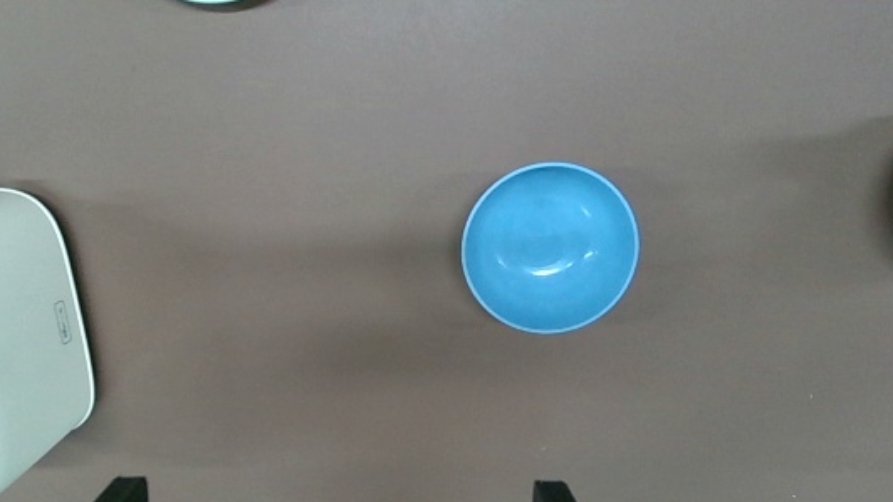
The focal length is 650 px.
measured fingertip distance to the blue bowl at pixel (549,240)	41 cm
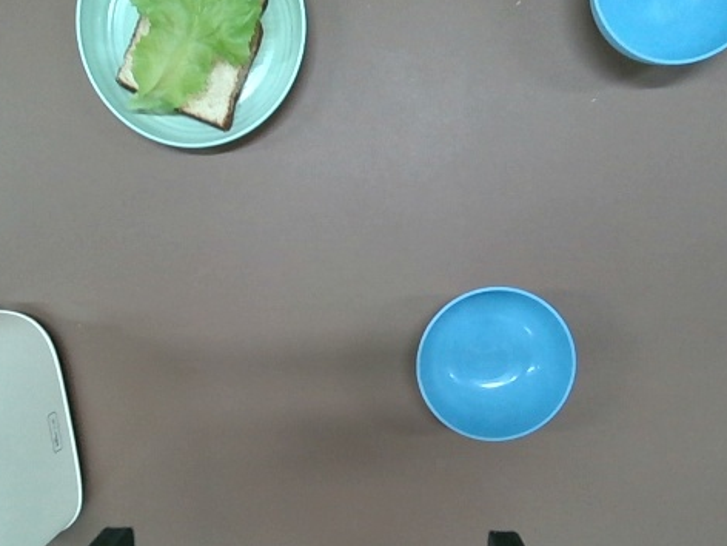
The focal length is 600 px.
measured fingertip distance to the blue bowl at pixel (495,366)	41 cm
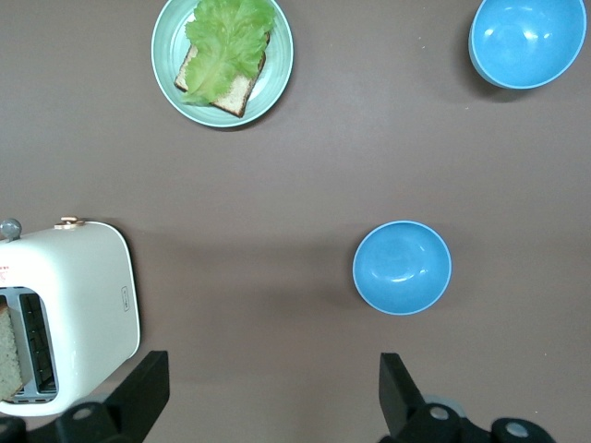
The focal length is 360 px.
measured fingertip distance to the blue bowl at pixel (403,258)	40 cm
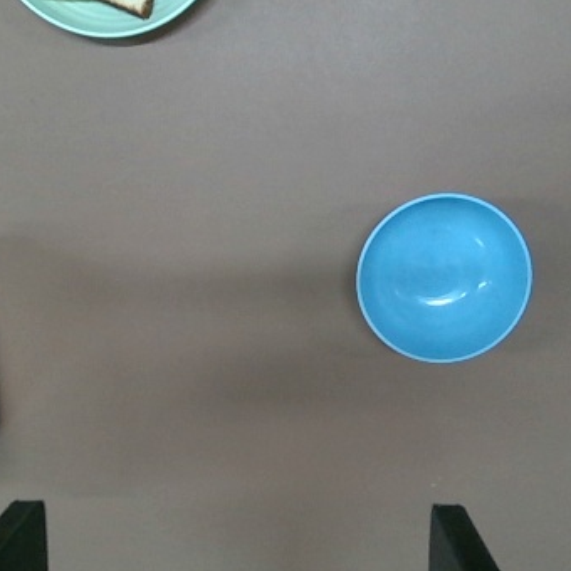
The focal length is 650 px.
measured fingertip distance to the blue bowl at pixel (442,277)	41 cm
